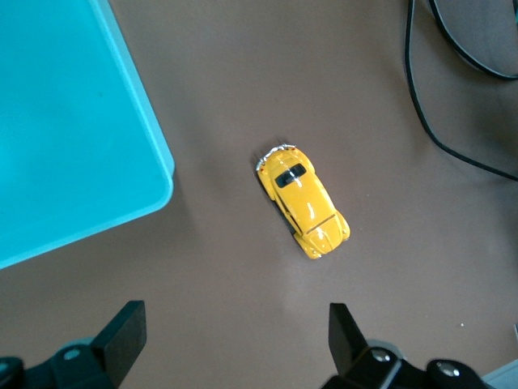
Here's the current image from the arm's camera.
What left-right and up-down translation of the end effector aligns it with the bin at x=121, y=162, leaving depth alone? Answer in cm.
10.5 cm to the left, 7.6 cm up

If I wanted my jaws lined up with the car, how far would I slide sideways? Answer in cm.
4.7 cm to the right

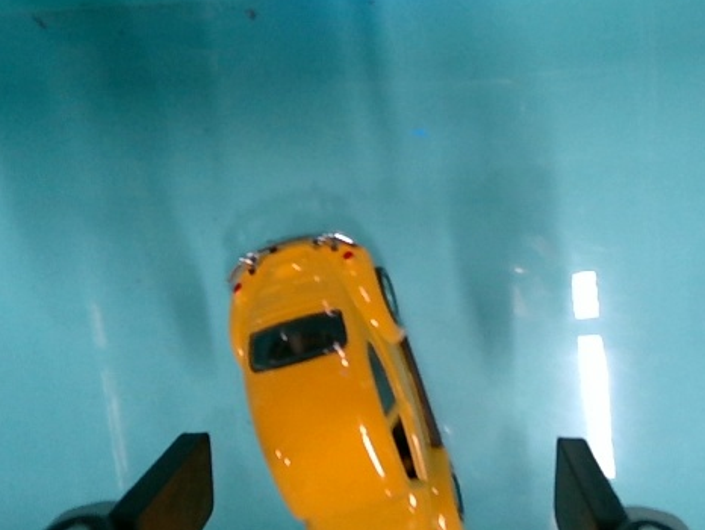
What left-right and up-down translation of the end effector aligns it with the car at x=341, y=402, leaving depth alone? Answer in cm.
1.0 cm to the left, 2.3 cm up

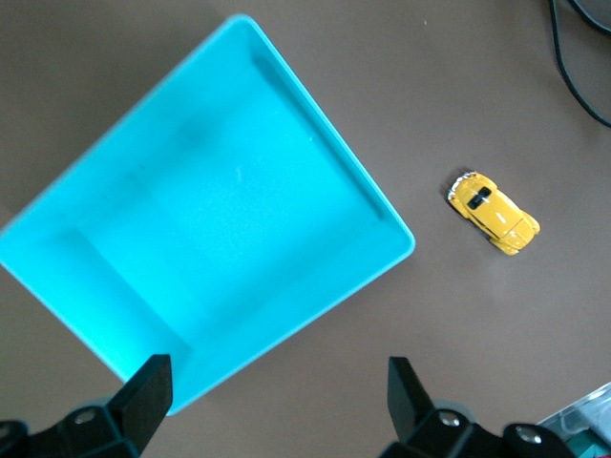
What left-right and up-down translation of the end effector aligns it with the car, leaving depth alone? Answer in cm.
20.9 cm to the right, 5.2 cm up

